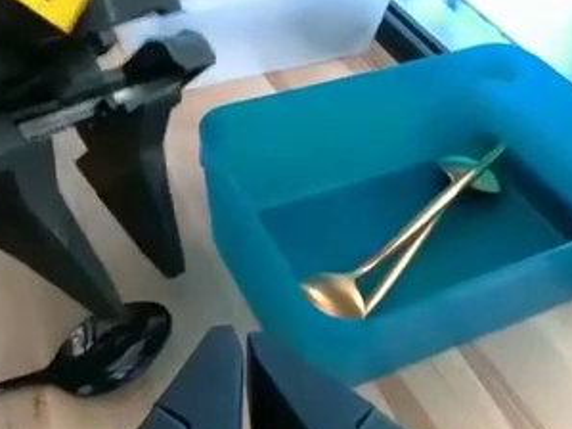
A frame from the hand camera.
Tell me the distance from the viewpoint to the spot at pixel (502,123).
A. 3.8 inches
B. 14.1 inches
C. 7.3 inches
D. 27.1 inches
B
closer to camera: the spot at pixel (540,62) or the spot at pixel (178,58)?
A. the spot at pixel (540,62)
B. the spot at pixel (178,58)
B
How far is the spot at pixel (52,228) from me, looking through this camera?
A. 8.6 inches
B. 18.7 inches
A
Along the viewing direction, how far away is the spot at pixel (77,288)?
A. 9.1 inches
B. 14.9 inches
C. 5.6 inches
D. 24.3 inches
A
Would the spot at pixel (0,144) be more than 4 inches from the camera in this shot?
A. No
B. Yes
B
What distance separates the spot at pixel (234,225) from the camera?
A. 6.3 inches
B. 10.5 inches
B
